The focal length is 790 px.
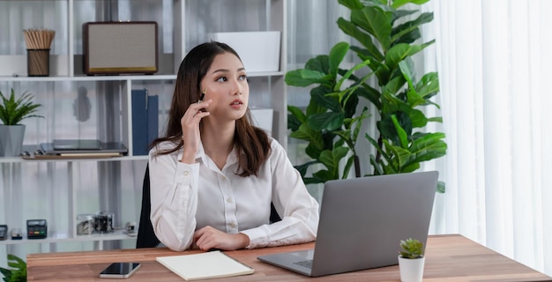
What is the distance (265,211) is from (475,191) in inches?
47.0

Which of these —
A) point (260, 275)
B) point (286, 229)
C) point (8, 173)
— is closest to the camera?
point (260, 275)

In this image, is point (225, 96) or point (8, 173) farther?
point (8, 173)

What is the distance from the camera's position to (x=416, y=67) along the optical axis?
12.6 feet

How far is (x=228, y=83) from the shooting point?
2533 mm

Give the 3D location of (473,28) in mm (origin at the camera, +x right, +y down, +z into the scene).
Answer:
(836, -477, 3334)

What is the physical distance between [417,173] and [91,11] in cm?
243

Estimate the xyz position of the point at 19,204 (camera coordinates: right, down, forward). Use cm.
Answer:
(-130, 32, 398)

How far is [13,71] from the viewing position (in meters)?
3.81

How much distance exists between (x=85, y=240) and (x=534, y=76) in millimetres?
2134

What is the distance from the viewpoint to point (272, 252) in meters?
2.25

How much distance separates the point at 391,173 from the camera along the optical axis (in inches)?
142

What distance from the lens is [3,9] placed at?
384 centimetres

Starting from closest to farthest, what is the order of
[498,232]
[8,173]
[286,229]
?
[286,229] < [498,232] < [8,173]

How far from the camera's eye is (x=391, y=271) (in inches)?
79.0

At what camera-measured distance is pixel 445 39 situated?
3.57 m

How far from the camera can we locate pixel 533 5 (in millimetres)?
2918

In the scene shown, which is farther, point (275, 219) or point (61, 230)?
point (61, 230)

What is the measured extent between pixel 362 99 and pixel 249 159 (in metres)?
1.73

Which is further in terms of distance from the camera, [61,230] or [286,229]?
[61,230]

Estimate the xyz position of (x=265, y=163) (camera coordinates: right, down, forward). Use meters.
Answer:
(-0.03, 0.08, 2.64)

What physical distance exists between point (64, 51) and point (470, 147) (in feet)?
6.63

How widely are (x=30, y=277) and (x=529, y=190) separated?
191cm
